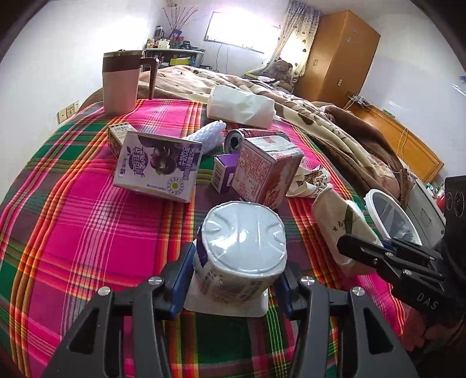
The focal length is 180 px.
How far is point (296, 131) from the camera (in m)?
0.429
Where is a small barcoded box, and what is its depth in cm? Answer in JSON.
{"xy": [224, 163], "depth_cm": 17.4}
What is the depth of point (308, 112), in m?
0.769
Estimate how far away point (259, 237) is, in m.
0.086
